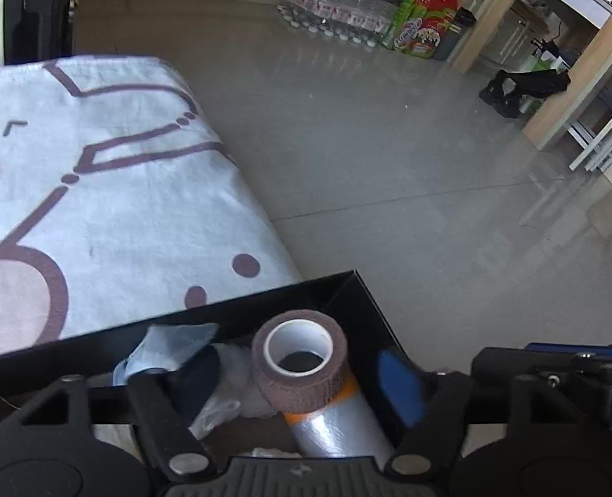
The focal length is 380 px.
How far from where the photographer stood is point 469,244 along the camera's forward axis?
68.7 cm

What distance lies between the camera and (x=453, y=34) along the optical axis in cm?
140.0

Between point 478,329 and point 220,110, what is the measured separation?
592 millimetres

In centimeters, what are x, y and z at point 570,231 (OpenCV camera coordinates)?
(84.7, -6.6, 98.9)

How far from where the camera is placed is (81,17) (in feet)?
2.474

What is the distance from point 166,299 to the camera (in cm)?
21.4

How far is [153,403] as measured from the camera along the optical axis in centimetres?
7.9

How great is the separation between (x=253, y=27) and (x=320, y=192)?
72.2 centimetres

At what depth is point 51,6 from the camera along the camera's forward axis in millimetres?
271

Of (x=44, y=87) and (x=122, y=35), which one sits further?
(x=122, y=35)

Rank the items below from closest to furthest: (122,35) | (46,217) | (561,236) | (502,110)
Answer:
1. (46,217)
2. (122,35)
3. (561,236)
4. (502,110)

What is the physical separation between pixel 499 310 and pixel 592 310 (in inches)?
17.29

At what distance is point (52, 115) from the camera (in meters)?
0.268

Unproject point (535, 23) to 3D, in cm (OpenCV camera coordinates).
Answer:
(152.3, -151.2, 182.7)

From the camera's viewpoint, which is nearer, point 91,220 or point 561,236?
point 91,220

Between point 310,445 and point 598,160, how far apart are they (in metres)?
2.165

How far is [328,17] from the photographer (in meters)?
1.085

